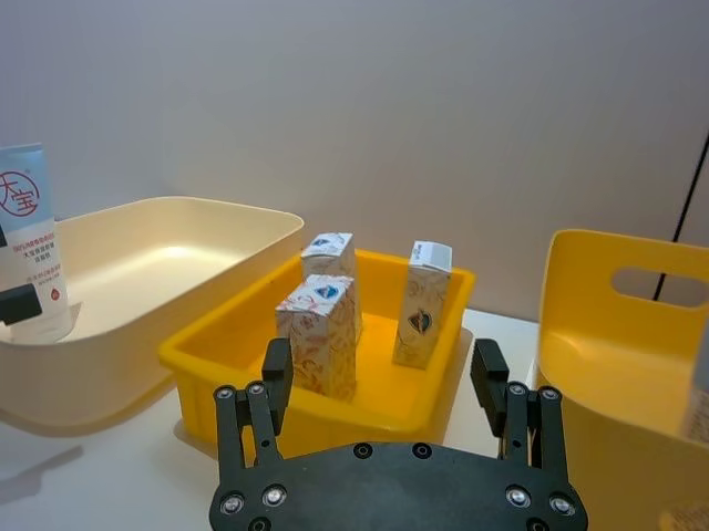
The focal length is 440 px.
**Give me the depth of pixel (154, 69).
(1) 57.0 cm
(2) 26.7 cm**
1

**Estimate the camera's range to pixel (667, 378).
(1) 61.4 cm
(2) 39.7 cm**
2

**From where this photo was taken, how far away is pixel (653, 89)?
(1) 38.0 cm
(2) 20.4 cm**
1

**Could you estimate how far pixel (248, 413) is from the camera?
(1) 30.2 cm
(2) 3.3 cm
(3) 7.0 cm
(4) 14.5 cm**
4

